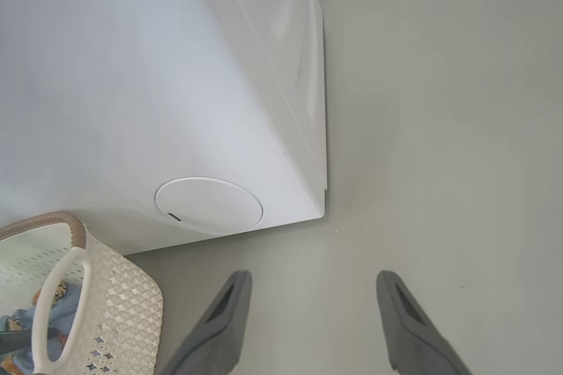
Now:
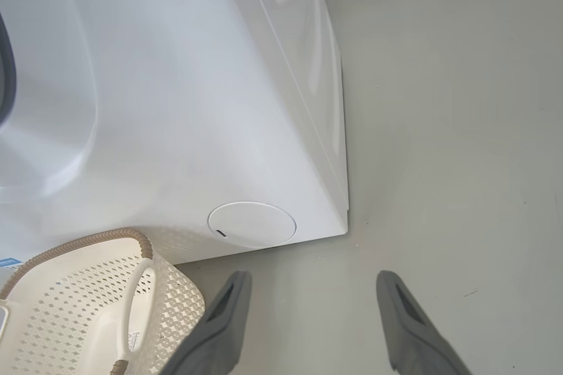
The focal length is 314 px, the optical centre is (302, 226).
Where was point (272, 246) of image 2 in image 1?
[238, 232]
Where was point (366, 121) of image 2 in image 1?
[349, 89]
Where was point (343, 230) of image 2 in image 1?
[320, 214]
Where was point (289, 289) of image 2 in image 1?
[258, 282]
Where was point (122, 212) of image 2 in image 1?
[51, 193]
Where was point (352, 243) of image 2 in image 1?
[331, 228]
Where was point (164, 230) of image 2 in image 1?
[105, 214]
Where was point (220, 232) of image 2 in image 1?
[173, 215]
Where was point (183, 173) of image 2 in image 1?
[111, 140]
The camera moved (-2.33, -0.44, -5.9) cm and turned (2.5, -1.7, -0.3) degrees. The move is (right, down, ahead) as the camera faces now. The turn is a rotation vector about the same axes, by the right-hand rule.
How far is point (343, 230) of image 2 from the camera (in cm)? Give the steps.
In image 1: (320, 214)
Lens distortion: small
Without the rotation = (320, 214) rotated by (-2.5, 1.7, 0.3) degrees = (329, 228)
Shift in x = 329 - 343 = -14 px
Pixels from centre = 329 - 302 = 27 px
Depth = (focal length × move right - pixels from centre × move ahead) / shift = (314 × (-2.33) - 27 × (-5.9)) / (-14) = (-731.62 - (-159.3)) / (-14) = -572.32 / (-14) = 40.9 cm
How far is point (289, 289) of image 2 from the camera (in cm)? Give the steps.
In image 1: (258, 282)
Lens distortion: small
Without the rotation = (258, 282) rotated by (-2.5, 1.7, 0.3) degrees = (267, 296)
Shift in x = 267 - 289 = -22 px
Pixels from centre = 267 - 302 = -35 px
Depth = (focal length × move right - pixels from centre × move ahead) / shift = (314 × (-2.33) - (-35) × (-5.9)) / (-22) = (-731.62 - 206.5) / (-22) = -938.12 / (-22) = 42.6 cm
